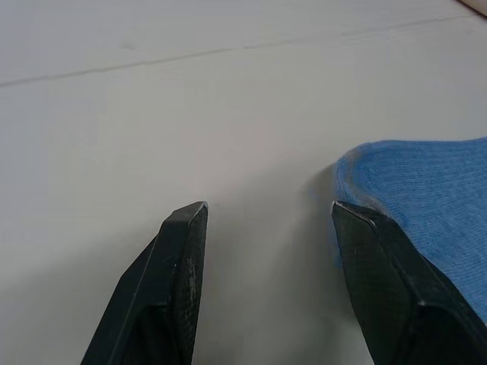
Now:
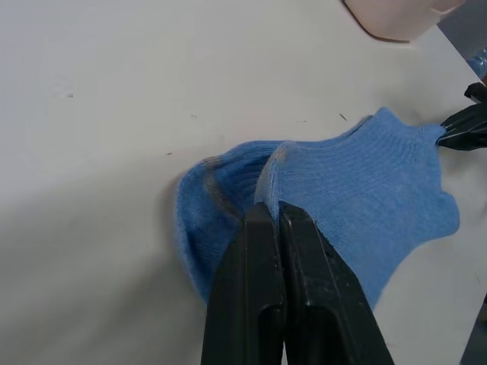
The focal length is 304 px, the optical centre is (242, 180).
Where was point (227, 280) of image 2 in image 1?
on the gripper
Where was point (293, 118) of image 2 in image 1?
out of view
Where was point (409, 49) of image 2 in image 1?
out of view
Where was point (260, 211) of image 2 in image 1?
on the gripper
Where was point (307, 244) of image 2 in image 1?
on the gripper
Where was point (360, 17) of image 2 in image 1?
out of view
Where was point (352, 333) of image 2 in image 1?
on the gripper
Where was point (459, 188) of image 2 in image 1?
out of view
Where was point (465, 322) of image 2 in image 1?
out of view
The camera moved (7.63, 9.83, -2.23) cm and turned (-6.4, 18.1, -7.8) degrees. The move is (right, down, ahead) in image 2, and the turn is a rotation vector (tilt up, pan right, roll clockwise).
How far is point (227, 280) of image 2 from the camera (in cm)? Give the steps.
Same point in image 1: it moves with the camera, so can't triangulate
Depth ≈ 6.5 cm
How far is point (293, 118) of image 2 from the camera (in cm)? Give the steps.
Same point in image 1: out of view, so can't triangulate
Depth ≈ 18.7 cm
